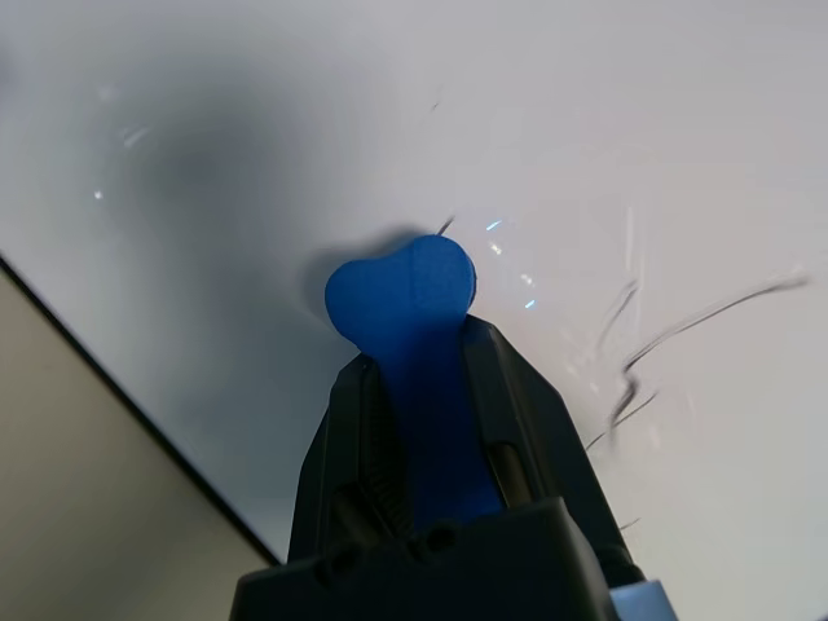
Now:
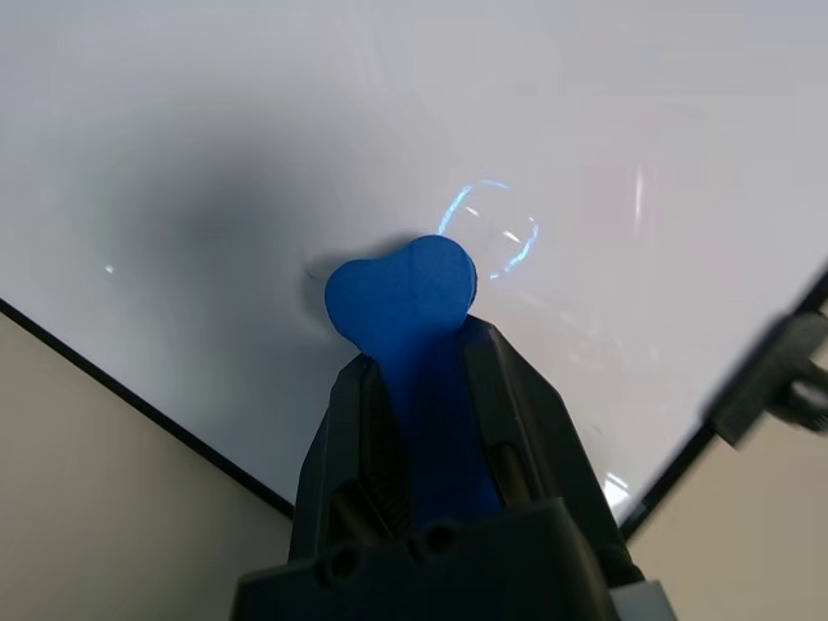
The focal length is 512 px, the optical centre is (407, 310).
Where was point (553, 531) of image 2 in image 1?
on the gripper
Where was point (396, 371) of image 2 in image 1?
moved
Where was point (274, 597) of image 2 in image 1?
on the gripper
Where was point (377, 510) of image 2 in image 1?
on the gripper
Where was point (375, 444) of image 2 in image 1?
on the gripper
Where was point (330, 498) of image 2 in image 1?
on the gripper
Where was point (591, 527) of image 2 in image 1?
on the gripper
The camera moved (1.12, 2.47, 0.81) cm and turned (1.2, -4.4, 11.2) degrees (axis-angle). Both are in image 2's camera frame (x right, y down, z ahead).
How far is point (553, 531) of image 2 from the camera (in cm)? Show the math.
Same point in image 1: it moves with the camera, so can't triangulate
Depth ≈ 6.0 cm
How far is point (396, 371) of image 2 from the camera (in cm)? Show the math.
Same point in image 1: it moved, so can't triangulate
Depth ≈ 12.0 cm
